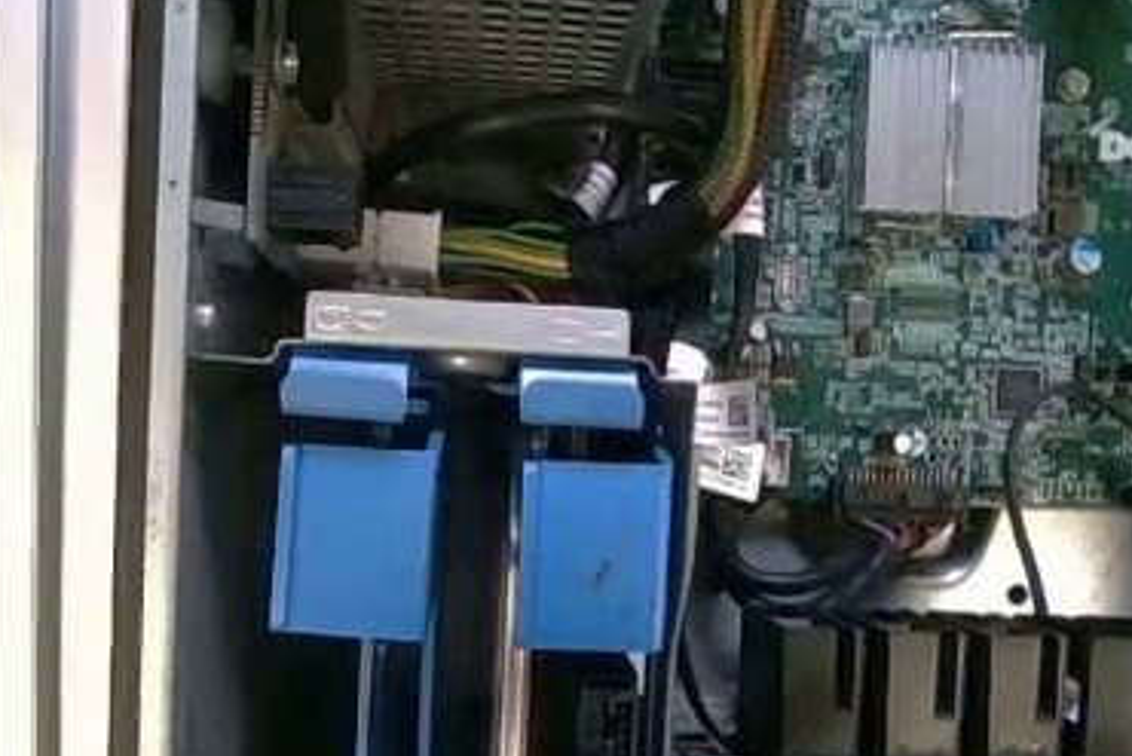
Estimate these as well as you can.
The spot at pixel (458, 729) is 12.0 cm above the table.
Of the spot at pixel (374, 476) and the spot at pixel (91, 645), the spot at pixel (91, 645) is lower.
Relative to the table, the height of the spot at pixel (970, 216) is 2.4 cm.
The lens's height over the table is 32.3 cm.
